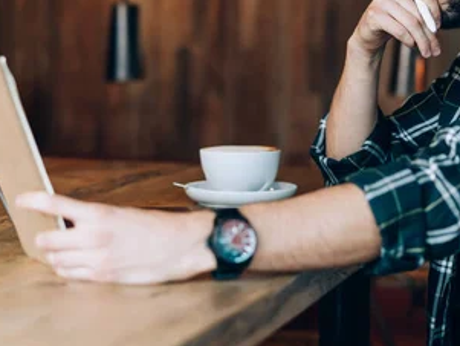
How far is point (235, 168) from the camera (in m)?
1.446
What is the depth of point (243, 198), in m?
1.408
